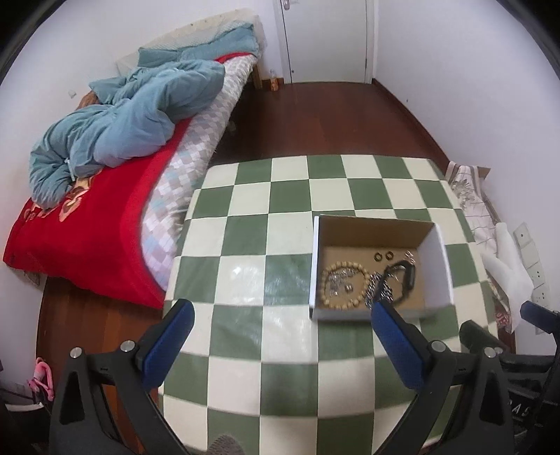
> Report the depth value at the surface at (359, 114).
The depth is 138.7 cm.
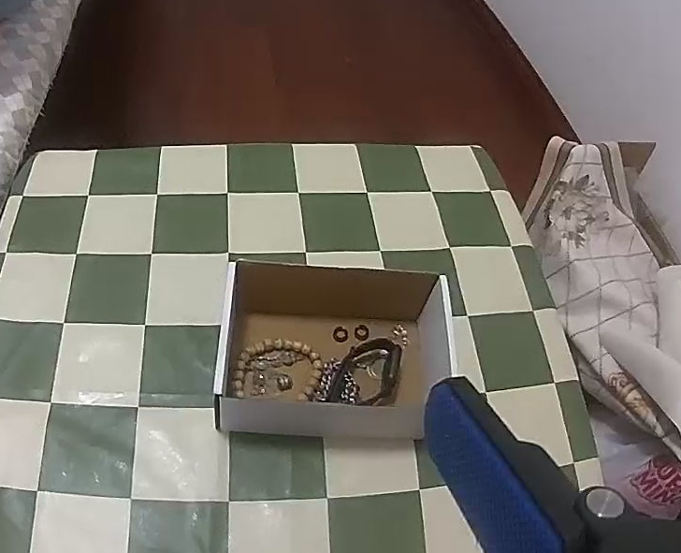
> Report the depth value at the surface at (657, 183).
The depth is 110.1 cm.
